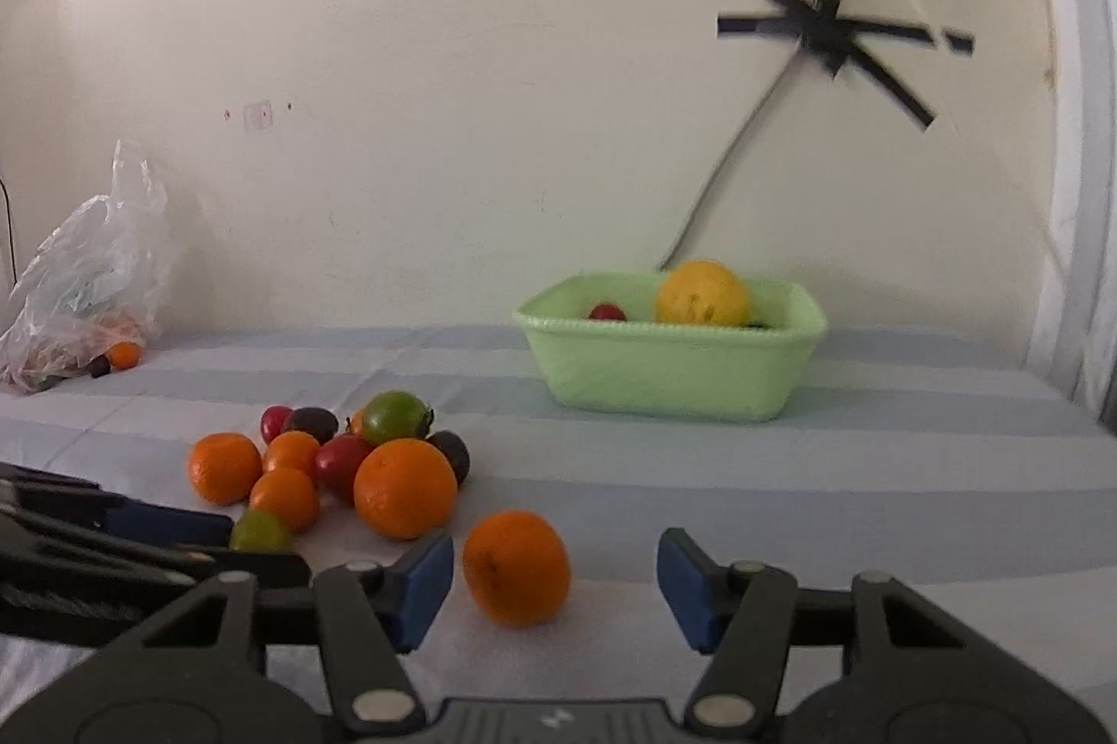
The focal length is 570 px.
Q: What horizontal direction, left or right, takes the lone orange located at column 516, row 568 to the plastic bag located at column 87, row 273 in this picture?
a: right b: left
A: b
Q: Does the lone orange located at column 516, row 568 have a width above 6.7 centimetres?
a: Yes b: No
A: b
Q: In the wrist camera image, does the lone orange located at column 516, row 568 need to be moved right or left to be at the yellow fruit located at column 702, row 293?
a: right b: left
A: a
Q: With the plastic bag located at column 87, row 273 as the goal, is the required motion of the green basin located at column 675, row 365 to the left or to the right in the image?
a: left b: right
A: a
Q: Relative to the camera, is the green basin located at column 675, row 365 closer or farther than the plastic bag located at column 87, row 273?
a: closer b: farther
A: a
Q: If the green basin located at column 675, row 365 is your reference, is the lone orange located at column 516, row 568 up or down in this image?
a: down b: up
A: a
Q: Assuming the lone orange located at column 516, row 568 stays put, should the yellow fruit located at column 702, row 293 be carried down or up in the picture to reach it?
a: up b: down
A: b
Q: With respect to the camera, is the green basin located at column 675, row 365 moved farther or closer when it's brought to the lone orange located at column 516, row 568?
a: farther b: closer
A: b
